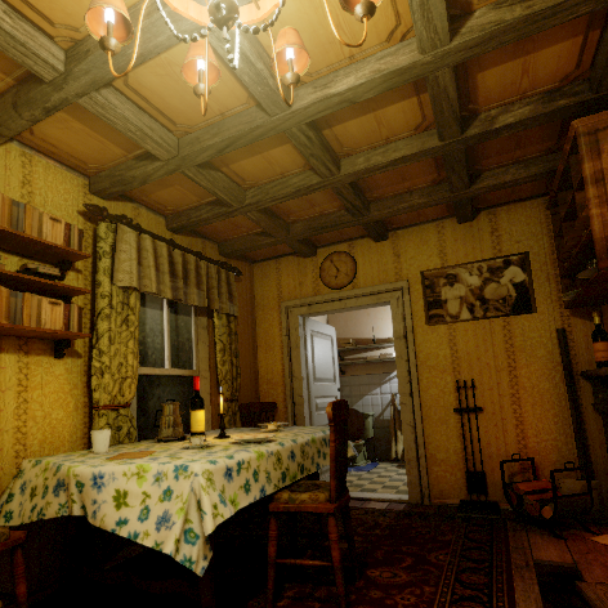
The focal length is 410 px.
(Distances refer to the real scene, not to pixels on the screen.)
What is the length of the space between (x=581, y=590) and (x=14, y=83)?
411 cm

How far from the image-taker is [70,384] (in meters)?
2.72

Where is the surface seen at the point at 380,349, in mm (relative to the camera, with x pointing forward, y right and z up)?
(7229, 1310, -826)

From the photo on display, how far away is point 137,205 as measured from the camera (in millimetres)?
3645

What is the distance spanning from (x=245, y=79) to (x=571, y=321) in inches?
136

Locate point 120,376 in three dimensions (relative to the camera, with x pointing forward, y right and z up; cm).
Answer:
(294, -137, -55)

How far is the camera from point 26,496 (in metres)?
2.01

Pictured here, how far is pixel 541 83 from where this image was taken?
273cm

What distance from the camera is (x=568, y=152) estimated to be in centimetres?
303

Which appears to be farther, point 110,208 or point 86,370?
point 110,208

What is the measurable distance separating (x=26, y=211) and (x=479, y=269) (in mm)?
3887

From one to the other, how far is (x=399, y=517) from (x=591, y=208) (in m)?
2.81

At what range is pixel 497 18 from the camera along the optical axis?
213 centimetres

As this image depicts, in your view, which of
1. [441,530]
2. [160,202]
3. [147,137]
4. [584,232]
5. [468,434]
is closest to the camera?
[147,137]

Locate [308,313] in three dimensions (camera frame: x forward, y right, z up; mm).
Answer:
(4958, 39, -136)

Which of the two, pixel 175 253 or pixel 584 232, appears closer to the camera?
pixel 584 232

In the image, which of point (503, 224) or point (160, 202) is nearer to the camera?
point (160, 202)

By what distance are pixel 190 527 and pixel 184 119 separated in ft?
7.79

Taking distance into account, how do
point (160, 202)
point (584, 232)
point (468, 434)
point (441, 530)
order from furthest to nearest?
point (468, 434), point (160, 202), point (441, 530), point (584, 232)

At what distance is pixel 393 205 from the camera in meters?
3.98

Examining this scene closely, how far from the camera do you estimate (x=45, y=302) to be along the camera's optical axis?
243 cm

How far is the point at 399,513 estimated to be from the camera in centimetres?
375

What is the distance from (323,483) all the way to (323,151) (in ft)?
7.26
